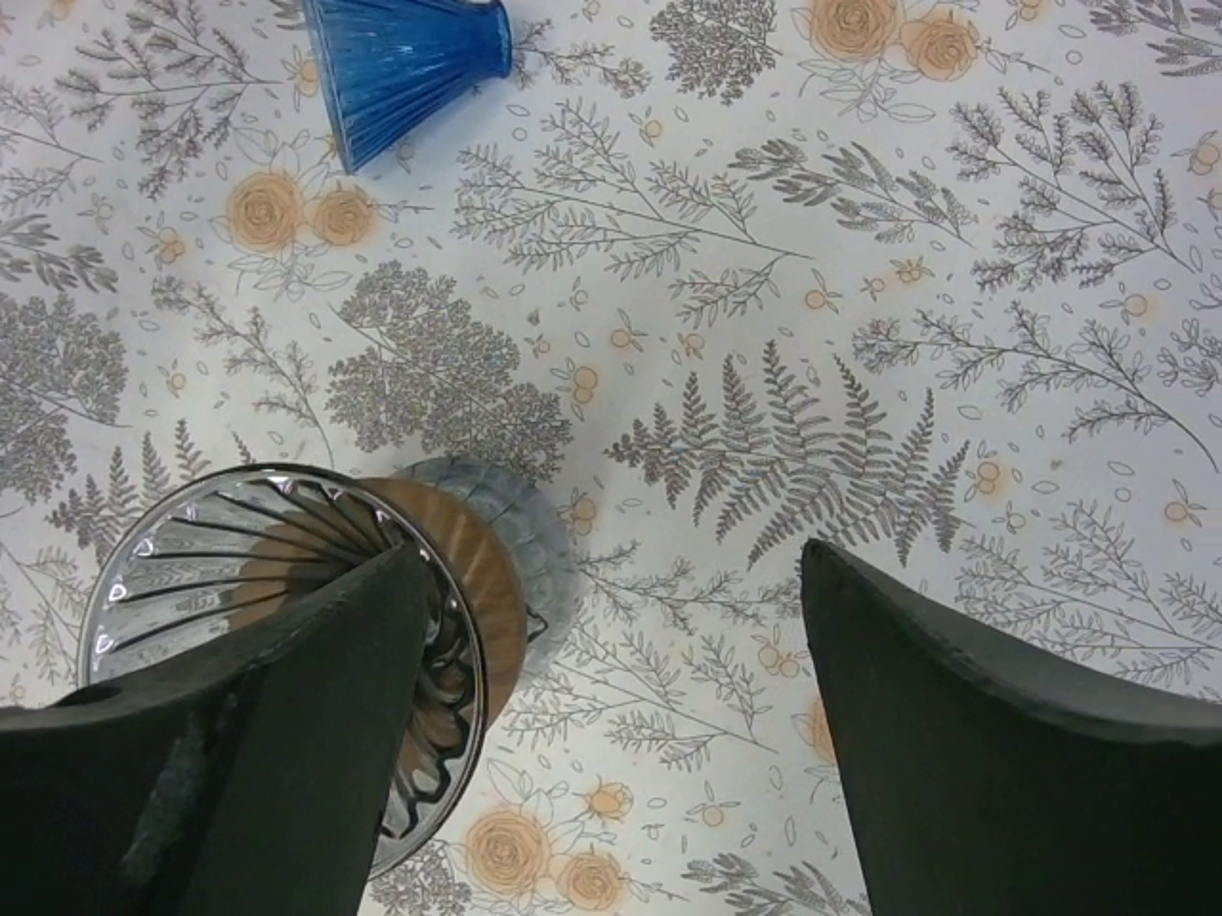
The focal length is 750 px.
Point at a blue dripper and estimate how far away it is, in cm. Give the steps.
Location: (396, 58)
Edge pixels: (324, 87), (510, 43)
Size in the image = √((510 − 324)² + (87 − 43)²) = 191 px
Physical size ≈ 8.1 cm
Distance = focal length × physical size / size in the image = 750 × 8.1 / 191 = 31.8 cm
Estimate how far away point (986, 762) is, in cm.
7.5
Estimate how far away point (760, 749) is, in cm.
33.4
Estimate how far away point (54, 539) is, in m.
0.373
